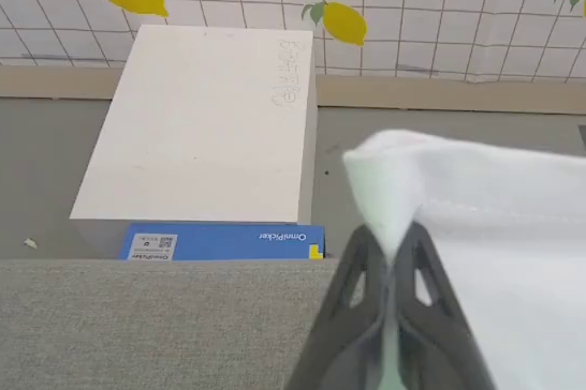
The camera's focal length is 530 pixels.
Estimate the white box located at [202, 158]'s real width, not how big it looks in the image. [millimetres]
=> 237 millimetres.
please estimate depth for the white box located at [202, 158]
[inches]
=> 22.4 inches.
